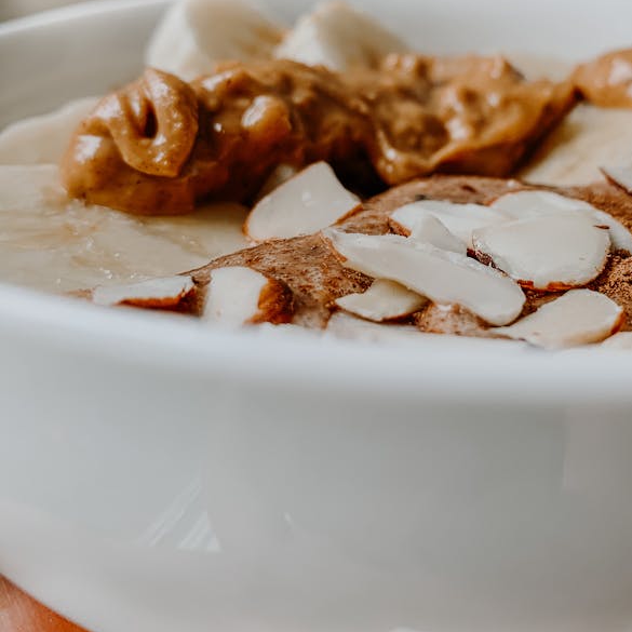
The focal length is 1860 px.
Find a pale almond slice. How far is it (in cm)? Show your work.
Position in the image: (432, 272)
Edges: (324, 233), (523, 305)
Span in pixels = √((523 − 324)² + (305 − 233)²) = 212 px
True span ≈ 1.9 cm
Distance = focal length × true span ÷ span in pixels = 1860 × 1.9 ÷ 212 = 16.7 cm
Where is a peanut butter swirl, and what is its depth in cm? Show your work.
Position in the image: (304, 128)
Edges: (66, 153), (572, 97)
Span in pixels = √((572 − 66)² + (153 − 97)²) = 509 px
True span ≈ 5.9 cm
Distance = focal length × true span ÷ span in pixels = 1860 × 5.9 ÷ 509 = 21.6 cm
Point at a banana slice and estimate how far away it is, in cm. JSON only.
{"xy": [602, 145], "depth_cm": 22.7}
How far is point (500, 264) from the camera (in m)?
0.172
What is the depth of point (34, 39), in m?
0.264
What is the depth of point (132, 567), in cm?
15.1
